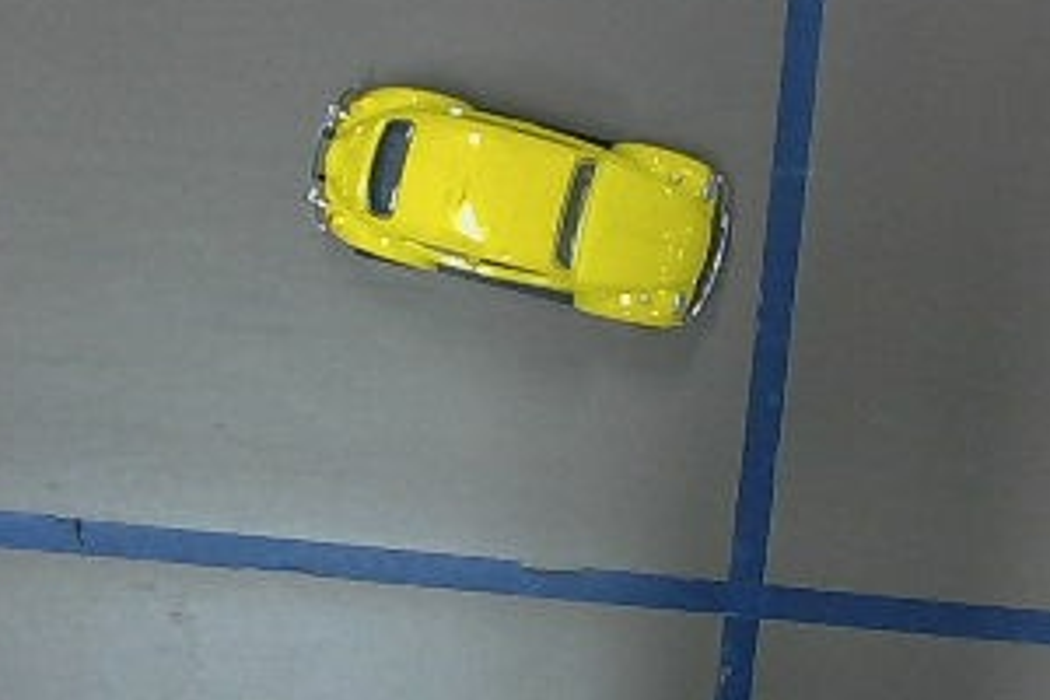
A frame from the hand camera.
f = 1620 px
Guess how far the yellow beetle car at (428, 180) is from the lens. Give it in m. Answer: 0.427 m
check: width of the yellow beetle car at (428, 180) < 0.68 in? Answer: no
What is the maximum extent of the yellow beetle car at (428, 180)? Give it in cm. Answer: 11.3 cm
